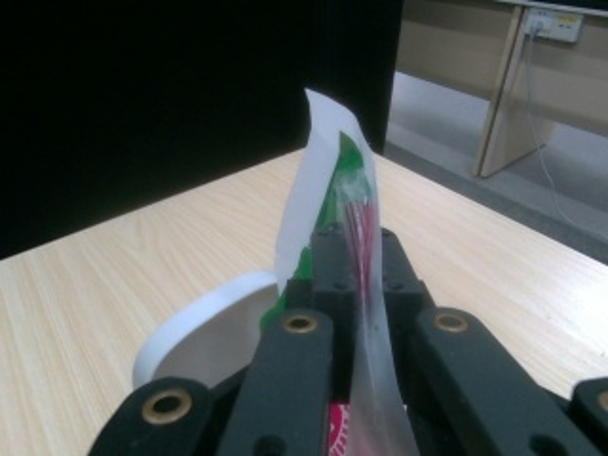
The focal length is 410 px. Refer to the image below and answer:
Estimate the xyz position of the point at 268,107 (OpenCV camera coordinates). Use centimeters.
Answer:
(-8.5, -29.4, 100.9)

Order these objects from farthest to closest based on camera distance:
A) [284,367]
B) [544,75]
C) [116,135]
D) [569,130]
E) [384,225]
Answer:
1. [569,130]
2. [544,75]
3. [116,135]
4. [384,225]
5. [284,367]

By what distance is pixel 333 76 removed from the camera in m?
1.19

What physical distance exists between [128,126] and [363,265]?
81.7 centimetres

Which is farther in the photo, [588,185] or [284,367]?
[588,185]

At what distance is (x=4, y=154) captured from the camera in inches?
26.98

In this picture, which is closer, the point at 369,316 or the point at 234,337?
the point at 369,316

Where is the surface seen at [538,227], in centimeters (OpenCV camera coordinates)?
(93.8, -0.4, 162.8)

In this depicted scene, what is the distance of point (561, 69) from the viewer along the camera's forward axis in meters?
1.45

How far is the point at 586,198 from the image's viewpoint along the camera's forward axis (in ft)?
5.82

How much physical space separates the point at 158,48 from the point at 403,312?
2.707 feet

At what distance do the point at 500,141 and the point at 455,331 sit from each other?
1966 mm

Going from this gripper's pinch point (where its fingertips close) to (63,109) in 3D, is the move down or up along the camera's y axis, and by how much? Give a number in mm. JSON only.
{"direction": "up", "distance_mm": 210}

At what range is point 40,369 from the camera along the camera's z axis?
333 mm

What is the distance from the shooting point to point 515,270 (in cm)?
41.8

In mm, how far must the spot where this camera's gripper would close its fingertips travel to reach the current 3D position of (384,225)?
378

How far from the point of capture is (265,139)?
1.05m

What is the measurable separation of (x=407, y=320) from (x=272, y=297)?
89mm

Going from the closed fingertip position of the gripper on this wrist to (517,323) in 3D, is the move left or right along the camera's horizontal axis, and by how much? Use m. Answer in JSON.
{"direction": "right", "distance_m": 0.180}

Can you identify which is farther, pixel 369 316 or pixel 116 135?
pixel 116 135

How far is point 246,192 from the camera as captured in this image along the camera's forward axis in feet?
1.77

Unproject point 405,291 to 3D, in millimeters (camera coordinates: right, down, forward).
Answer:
(20, 12, 80)

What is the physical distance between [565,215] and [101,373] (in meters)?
1.84

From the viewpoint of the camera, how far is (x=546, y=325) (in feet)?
1.18

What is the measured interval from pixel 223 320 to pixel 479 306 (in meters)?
0.30

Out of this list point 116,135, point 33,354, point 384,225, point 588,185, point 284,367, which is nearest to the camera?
point 284,367

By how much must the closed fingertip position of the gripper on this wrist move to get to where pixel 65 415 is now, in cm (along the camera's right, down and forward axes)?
(-18.5, 13.0, 19.0)
